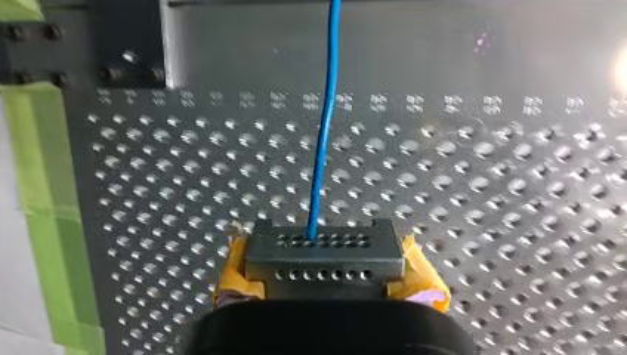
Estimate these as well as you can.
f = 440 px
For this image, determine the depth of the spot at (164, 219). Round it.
Roughly 31 cm.
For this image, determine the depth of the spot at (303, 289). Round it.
Roughly 12 cm.
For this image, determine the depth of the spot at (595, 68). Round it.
Roughly 22 cm.
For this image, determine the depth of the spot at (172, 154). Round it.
Roughly 29 cm.
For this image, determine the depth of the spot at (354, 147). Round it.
Roughly 26 cm.
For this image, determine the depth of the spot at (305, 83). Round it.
Roughly 26 cm.
